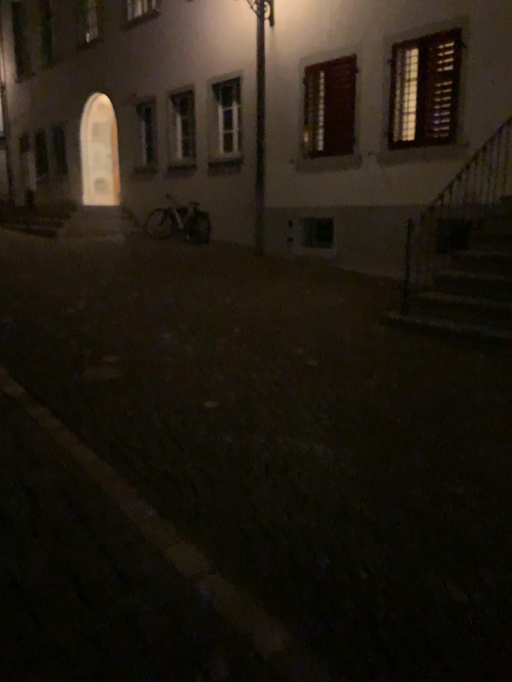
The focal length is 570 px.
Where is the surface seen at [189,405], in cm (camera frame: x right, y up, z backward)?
(-43, -47, -375)

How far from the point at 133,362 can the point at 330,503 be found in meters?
2.32

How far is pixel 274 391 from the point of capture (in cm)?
403

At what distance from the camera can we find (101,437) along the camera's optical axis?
325cm

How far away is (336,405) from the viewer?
3.86 m

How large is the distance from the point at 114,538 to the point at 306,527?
0.82 meters

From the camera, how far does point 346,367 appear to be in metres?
4.63

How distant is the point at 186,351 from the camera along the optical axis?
15.9ft

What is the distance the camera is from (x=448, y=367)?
15.5ft

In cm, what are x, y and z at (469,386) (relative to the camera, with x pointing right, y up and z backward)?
(160, -40, -430)

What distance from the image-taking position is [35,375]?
4.17 m

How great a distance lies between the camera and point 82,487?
2.72 metres

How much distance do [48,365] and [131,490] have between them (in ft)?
6.61

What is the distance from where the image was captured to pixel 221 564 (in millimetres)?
2252

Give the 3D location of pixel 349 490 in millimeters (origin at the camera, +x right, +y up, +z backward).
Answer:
(465, -772, -2830)

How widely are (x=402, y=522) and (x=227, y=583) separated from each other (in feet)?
2.94
